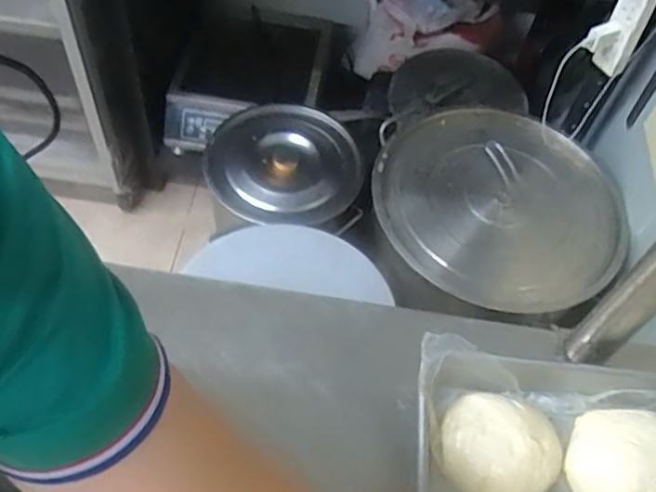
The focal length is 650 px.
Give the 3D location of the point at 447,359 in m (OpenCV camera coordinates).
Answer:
(0.101, 0.097, 0.548)

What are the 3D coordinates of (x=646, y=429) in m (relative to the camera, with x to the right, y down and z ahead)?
(0.266, 0.154, 0.540)

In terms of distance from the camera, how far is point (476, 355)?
0.549m

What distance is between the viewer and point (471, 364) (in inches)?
21.79

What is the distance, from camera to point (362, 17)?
181.1 cm

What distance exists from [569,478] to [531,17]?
1370 mm

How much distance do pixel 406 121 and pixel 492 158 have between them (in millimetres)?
251

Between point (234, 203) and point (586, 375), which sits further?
point (234, 203)

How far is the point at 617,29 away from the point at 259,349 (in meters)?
0.884

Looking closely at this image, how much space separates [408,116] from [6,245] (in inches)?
50.26

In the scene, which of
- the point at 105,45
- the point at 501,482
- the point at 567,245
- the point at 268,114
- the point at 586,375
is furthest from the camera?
the point at 268,114

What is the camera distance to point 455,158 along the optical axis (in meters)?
1.285

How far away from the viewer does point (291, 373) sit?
0.572m

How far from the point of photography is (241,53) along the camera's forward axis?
1.677 metres

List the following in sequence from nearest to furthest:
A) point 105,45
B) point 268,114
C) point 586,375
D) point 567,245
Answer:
point 586,375 → point 567,245 → point 105,45 → point 268,114

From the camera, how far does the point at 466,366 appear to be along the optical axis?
555 mm

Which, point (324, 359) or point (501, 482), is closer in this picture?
point (501, 482)

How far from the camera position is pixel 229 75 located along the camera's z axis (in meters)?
1.645

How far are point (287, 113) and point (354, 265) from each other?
43.2cm

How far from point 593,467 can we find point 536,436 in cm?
5.3

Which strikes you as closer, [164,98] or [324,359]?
[324,359]

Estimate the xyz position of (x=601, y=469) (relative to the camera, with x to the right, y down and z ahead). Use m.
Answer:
(0.222, 0.181, 0.522)

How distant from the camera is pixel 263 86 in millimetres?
1680
